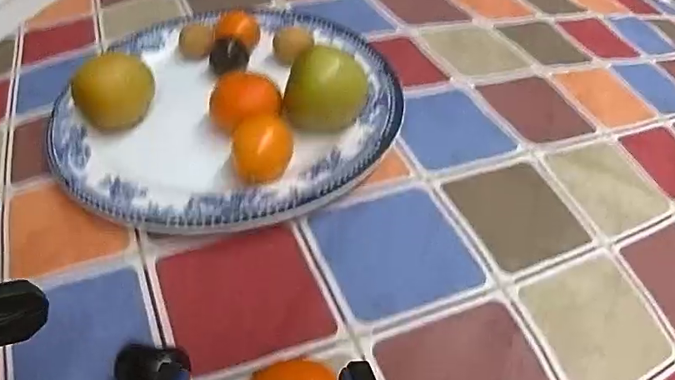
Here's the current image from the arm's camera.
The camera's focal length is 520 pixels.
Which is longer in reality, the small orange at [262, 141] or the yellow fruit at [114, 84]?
the yellow fruit
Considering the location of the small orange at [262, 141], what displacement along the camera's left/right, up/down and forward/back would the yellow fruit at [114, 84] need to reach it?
right by 8.5 cm / down by 4.0 cm / back by 2.5 cm
